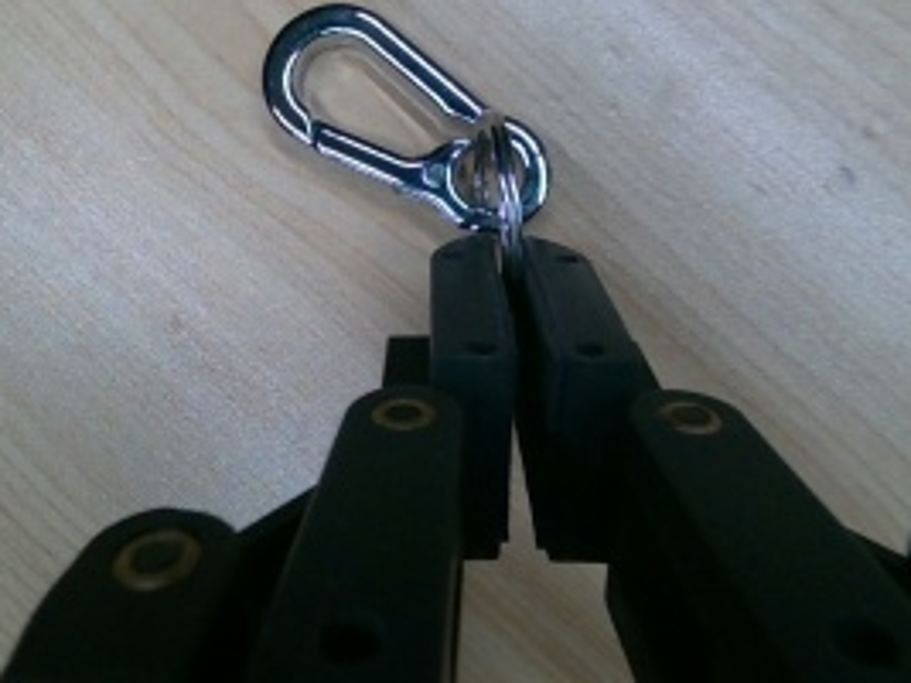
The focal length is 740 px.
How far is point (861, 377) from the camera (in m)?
0.115
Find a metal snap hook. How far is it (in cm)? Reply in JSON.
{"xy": [435, 179], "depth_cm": 10.8}
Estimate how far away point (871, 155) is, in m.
0.115
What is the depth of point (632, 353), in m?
0.076
